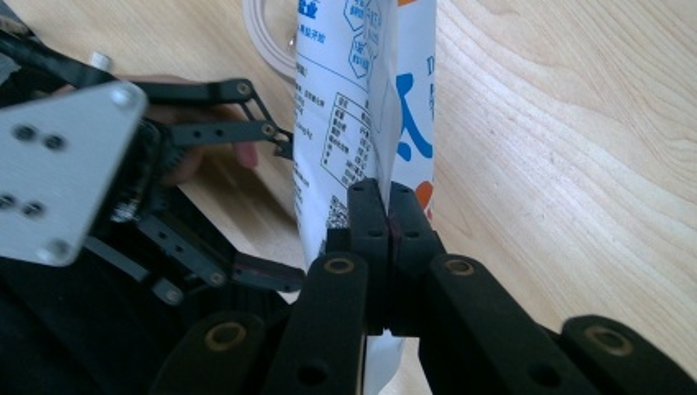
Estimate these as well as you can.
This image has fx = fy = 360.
Could you estimate how far the point at 334,315 is from the camera in centimetres? Number only.
5.9

Could you estimate how far the point at 58,213 is from the camera in centimetres? Number only.
12.4

Could you estimate how far the point at 457,46 is from the camera in centimetres? Number only.
25.8

Could you estimate how far the point at 666,132 is from the camera in centimetres? Number only.
25.4

Could you estimate how far the point at 474,334 is from the camera in centimetres? Number only.
5.5

Could you estimate how far the point at 623,219 is from the camera in centimetres? Number only.
25.8

please estimate depth for the point at 214,262
Answer in centimetres. Number only.
17.8

So how far is the point at 666,132 from the point at 457,46 in centimetres? Number only.
16.1

